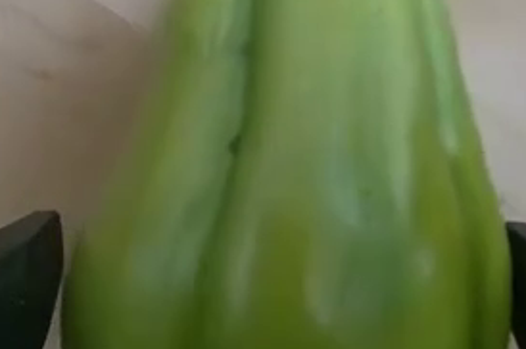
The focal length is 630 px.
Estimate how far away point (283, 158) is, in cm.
8.6
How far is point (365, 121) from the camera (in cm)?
8.7
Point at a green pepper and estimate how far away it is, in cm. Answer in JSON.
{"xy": [286, 186], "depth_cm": 8.5}
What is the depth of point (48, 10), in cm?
12.0
